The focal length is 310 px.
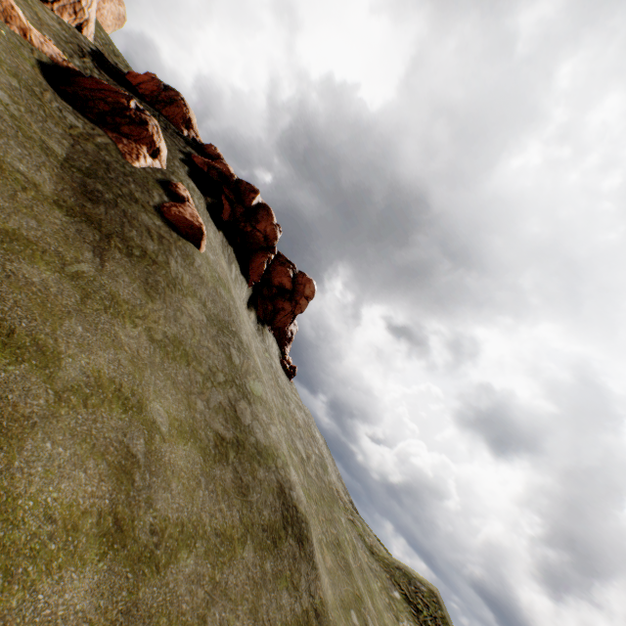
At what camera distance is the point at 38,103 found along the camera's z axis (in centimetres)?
1299

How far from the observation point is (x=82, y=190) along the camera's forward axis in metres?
12.1

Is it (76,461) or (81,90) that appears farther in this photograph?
(81,90)

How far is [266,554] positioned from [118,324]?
1022 cm

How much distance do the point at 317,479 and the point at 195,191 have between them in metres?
24.6

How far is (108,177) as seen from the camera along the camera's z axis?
14.0 metres

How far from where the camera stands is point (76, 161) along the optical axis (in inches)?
510

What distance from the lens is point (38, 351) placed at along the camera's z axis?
7.04 meters

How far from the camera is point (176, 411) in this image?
11227mm

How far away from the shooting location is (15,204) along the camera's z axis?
8.78 m

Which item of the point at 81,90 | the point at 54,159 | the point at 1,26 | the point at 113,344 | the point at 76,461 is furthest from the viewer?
the point at 81,90

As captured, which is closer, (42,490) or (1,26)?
(42,490)

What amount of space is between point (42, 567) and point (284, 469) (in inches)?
475

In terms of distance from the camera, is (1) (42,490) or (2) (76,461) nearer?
(1) (42,490)

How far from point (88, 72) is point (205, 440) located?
25.7 m

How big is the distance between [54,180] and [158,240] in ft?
13.7

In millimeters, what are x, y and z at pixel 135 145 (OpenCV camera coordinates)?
(-10059, -9505, 17734)

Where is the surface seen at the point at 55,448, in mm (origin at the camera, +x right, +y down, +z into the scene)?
(-5285, 2778, 6418)

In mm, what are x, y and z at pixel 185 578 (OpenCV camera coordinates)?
(-3412, 7099, 8367)

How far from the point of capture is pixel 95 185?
1282 centimetres

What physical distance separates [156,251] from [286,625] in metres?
15.3

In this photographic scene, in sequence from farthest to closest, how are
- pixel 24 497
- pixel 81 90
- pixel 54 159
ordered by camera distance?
pixel 81 90 → pixel 54 159 → pixel 24 497

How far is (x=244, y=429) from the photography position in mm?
14805
